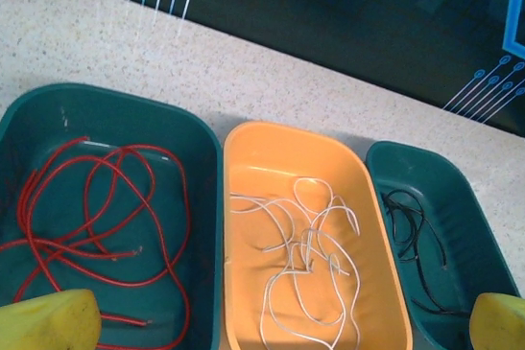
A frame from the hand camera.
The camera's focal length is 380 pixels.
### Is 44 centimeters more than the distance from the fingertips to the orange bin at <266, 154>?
yes

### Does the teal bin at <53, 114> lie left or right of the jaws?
left

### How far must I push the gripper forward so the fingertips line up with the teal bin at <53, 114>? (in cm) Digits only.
23.0

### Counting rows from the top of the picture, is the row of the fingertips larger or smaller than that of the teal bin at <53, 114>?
larger

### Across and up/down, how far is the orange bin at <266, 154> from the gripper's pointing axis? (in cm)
left 2.0; down 9.1

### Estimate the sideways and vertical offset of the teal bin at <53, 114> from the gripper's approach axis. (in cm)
left 19.5; down 2.3

